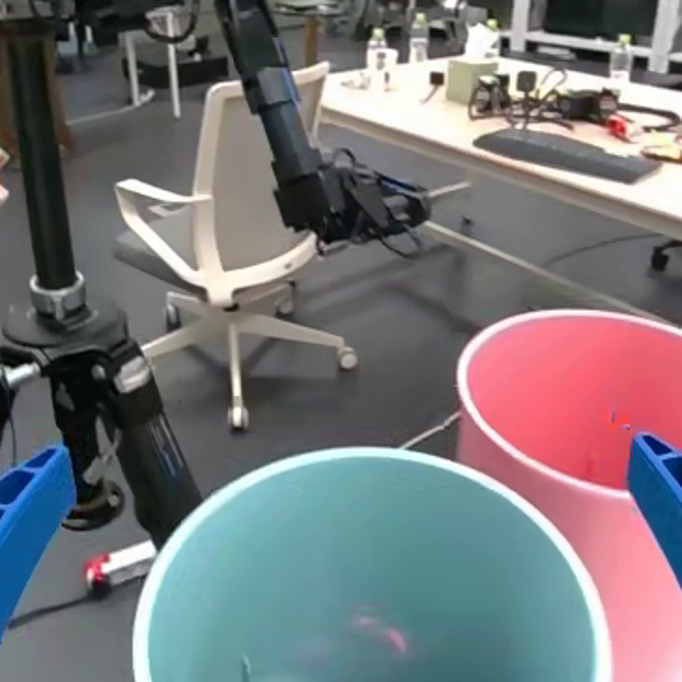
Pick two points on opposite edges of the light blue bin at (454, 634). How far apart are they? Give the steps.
True size ≈ 15.8 cm
Edges: (135, 648), (608, 648)
Size in the image = 608 − 135 = 473 px
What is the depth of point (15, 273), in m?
2.843
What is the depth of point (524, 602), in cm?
30.3
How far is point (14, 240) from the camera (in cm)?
314.2
